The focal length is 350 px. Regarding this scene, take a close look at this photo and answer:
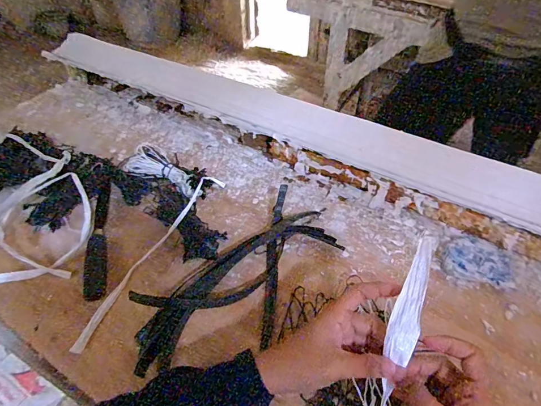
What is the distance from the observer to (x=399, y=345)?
1.015 ft

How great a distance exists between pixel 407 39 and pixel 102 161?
44.10 inches

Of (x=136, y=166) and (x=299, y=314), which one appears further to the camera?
(x=136, y=166)

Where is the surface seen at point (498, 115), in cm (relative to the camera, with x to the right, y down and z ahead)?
(64.5, -24.6, 99.7)

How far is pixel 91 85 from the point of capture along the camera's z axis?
799 mm

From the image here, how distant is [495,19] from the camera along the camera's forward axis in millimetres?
882

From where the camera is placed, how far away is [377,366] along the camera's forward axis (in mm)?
308

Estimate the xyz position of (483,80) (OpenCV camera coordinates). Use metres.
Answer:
(0.594, -0.340, 0.981)

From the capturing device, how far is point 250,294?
46.5cm

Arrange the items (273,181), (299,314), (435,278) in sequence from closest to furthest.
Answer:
(299,314), (435,278), (273,181)

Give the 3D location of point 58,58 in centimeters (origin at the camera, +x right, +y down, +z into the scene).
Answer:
(-47.2, -32.3, 79.1)

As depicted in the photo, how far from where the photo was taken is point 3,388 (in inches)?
41.25

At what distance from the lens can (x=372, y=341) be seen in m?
0.332

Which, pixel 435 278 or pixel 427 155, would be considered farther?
pixel 427 155

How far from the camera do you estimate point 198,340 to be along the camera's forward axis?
1.374 ft

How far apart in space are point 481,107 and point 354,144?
0.648 metres

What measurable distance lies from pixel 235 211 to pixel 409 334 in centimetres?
32.4

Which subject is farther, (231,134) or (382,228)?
(231,134)

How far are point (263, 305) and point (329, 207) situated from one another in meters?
0.201

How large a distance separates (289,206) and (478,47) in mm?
766

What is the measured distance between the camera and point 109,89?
79.5 centimetres

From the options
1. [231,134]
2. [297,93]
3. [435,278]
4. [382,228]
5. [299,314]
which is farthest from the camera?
[297,93]

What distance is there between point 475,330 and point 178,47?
2.719 metres
